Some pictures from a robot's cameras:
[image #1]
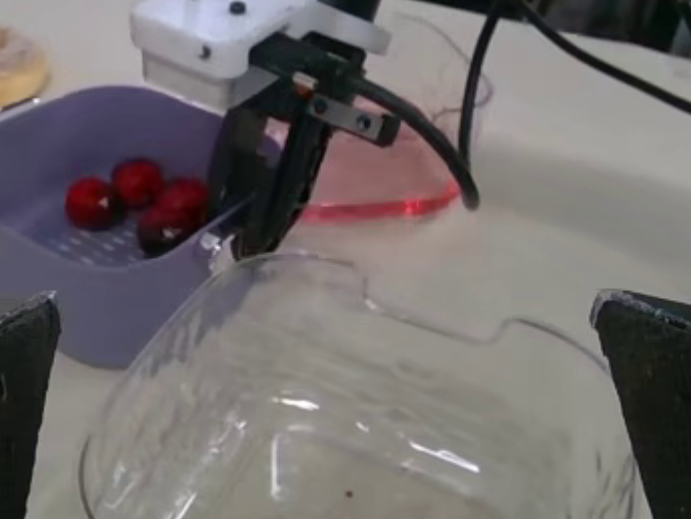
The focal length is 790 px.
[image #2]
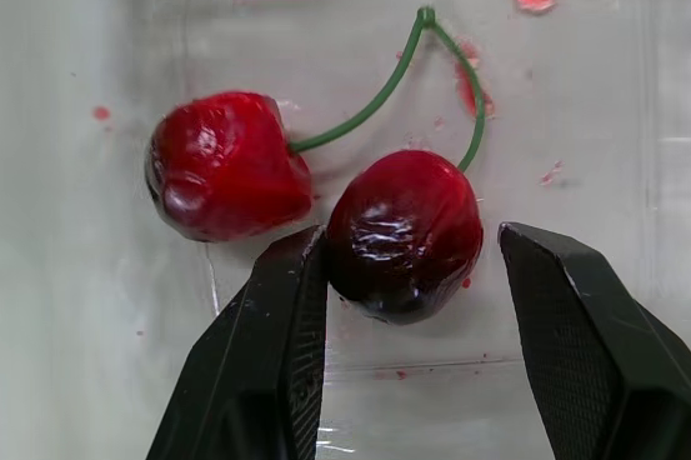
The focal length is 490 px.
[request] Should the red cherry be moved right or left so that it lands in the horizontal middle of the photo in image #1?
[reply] right
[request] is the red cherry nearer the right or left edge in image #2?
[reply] left
